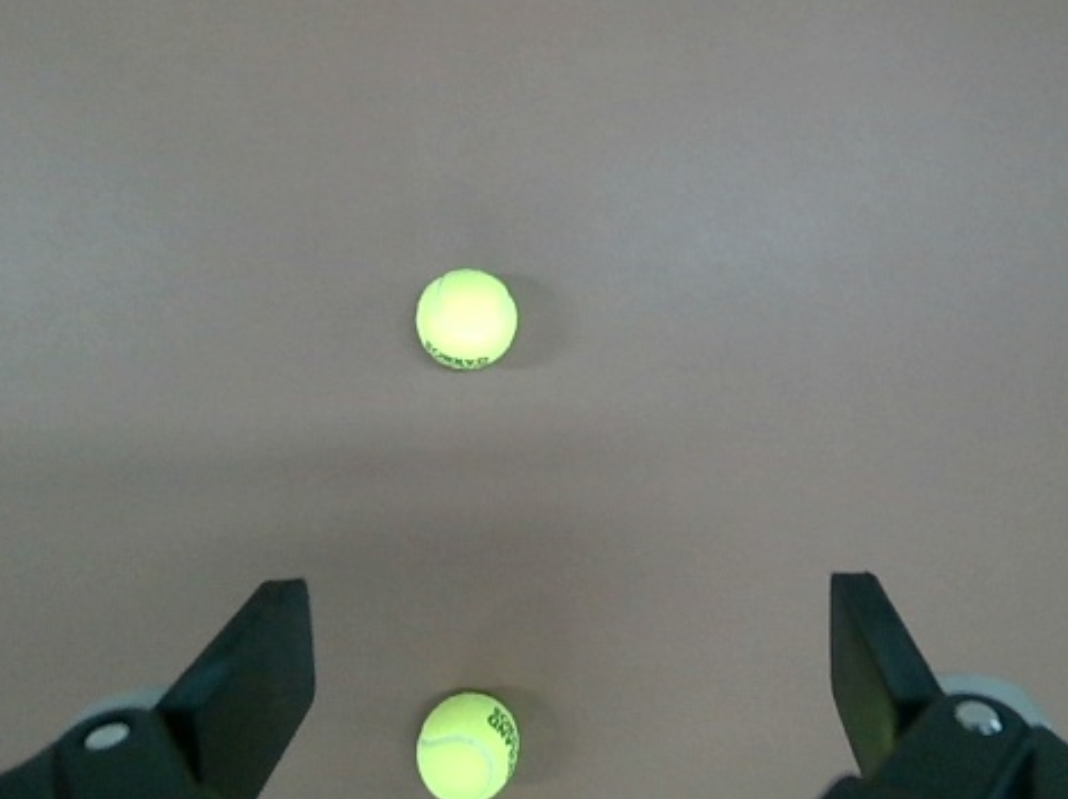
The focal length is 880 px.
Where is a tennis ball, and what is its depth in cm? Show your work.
Position in the image: (470, 734)
Endpoints: (417, 748), (518, 748)
Size in the image = 518 − 417 = 101 px
Physical size ≈ 6.5 cm
Distance = focal length × physical size ÷ size in the image = 880 × 6.5 ÷ 101 = 56.6 cm
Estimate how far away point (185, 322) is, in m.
0.630
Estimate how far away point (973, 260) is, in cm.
64.1
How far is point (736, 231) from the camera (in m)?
0.640
